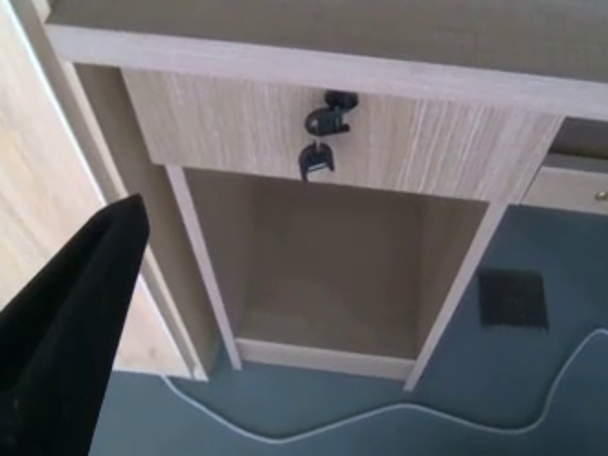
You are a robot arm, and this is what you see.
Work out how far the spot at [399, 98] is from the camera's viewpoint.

39.4cm

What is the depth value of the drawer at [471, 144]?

42.5cm

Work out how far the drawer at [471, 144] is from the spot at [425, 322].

44.4cm

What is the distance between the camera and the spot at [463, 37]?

35.8cm

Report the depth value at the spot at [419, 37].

35.8cm

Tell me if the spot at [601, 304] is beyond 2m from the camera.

nope

